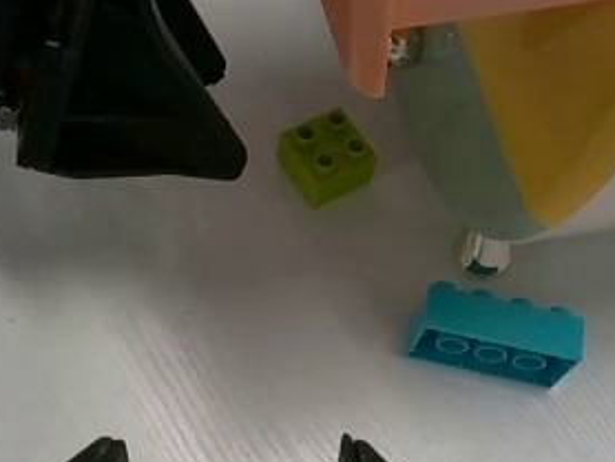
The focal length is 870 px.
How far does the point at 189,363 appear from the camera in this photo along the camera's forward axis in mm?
347

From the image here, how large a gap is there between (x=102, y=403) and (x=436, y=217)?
16.9cm

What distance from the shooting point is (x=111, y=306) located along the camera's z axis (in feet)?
1.167

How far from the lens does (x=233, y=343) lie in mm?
354

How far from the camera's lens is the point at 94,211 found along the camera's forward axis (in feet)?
1.238

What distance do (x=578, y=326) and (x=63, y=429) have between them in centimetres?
20.6

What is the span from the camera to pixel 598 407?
360 millimetres

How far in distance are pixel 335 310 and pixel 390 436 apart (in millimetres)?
59

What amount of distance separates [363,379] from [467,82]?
0.399 ft

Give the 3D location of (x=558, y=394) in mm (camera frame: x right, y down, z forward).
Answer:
(105, 69, 361)

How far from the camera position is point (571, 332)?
34.1cm

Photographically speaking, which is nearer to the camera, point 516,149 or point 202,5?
point 516,149

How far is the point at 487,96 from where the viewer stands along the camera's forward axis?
0.305 m

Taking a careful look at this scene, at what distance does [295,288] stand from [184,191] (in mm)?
67

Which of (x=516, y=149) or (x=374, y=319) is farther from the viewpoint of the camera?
(x=374, y=319)

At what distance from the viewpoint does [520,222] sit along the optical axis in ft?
0.990

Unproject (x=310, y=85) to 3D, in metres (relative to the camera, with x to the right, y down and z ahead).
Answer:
(0.001, -0.068, 0.427)

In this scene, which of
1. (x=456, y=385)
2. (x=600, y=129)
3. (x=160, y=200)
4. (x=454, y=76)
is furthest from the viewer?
(x=160, y=200)

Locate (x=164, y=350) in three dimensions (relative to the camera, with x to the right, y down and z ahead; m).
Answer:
(-0.058, 0.049, 0.349)

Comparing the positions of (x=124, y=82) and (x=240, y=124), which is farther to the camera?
(x=240, y=124)

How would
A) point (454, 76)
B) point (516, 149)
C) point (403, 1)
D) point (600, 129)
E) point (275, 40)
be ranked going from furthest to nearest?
1. point (275, 40)
2. point (454, 76)
3. point (516, 149)
4. point (600, 129)
5. point (403, 1)

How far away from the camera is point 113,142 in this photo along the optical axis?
31.4 cm
